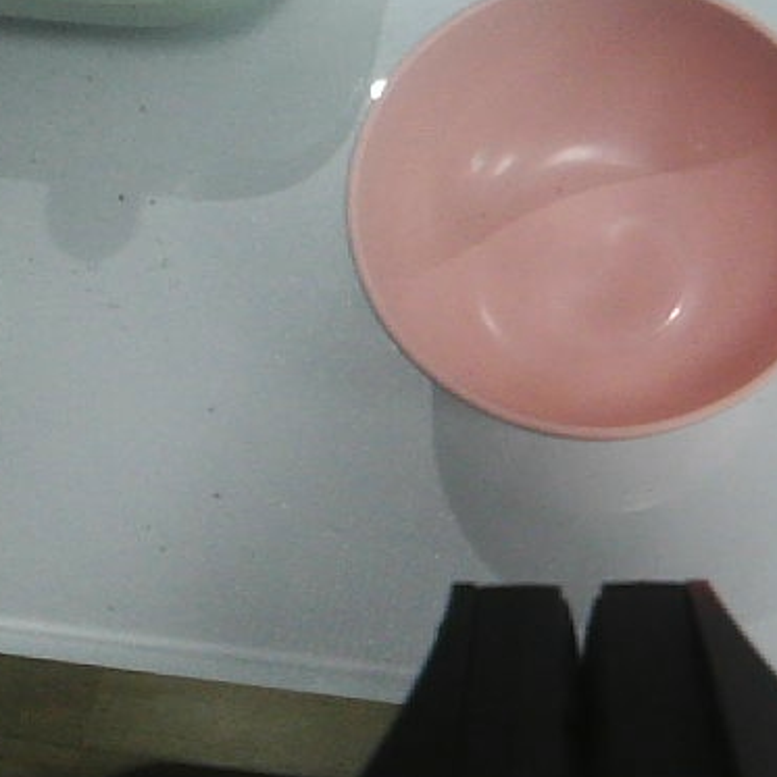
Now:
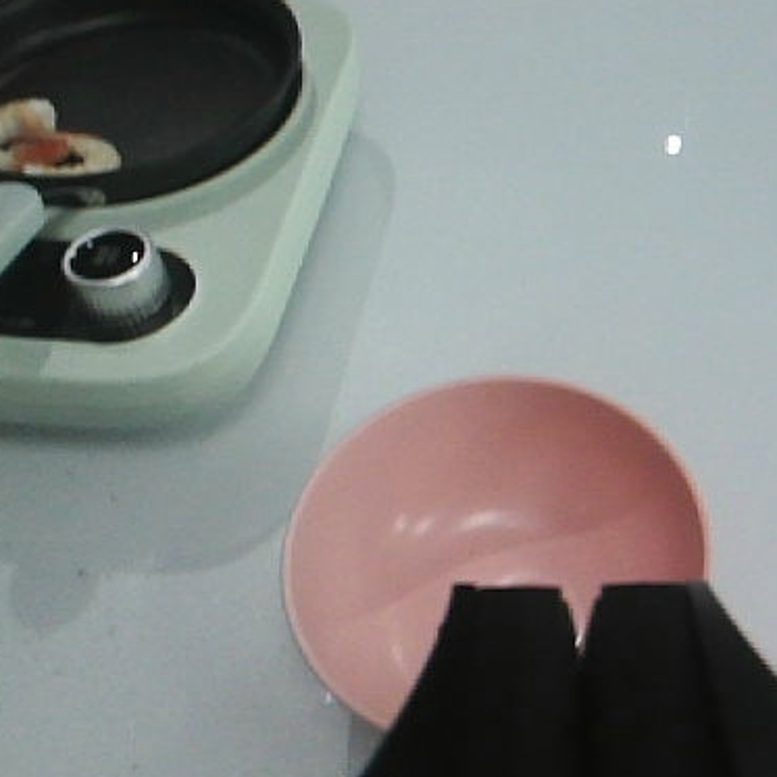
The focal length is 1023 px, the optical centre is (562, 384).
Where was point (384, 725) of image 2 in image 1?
[477, 398]
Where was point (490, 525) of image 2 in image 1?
[584, 160]
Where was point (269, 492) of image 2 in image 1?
[321, 107]
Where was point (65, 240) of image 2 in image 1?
out of view
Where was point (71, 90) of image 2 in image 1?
out of view
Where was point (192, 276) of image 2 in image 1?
out of view
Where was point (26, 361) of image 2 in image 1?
out of view
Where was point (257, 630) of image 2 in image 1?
[323, 268]
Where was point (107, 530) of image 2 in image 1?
[142, 147]
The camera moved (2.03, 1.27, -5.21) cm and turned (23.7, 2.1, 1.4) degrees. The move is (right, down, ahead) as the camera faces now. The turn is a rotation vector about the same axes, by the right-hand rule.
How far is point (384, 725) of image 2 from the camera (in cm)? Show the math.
In image 1: (477, 398)
Lens distortion: small
Without the rotation = (477, 398) rotated by (-23.7, -2.1, -1.4) degrees = (434, 854)
Shift in y = 854 - 725 = 129 px
Pixels from centre = 854 - 384 = 470 px
Depth = (focal length × move down - pixels from centre × move ahead) / shift = (1023 × 1.27 - 470 × (-5.21)) / 129 = (1299.21 - (-2448.7)) / 129 = 3747.91 / 129 = 29.1 cm
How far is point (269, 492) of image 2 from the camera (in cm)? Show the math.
In image 1: (321, 107)
Lens distortion: small
Without the rotation = (321, 107) rotated by (-23.7, -2.1, -1.4) degrees = (285, 544)
Shift in y = 544 - 492 = 52 px
Pixels from centre = 544 - 384 = 160 px
Depth = (focal length × move down - pixels from centre × move ahead) / shift = (1023 × 1.27 - 160 × (-5.21)) / 52 = (1299.21 - (-833.6)) / 52 = 2132.81 / 52 = 41.0 cm
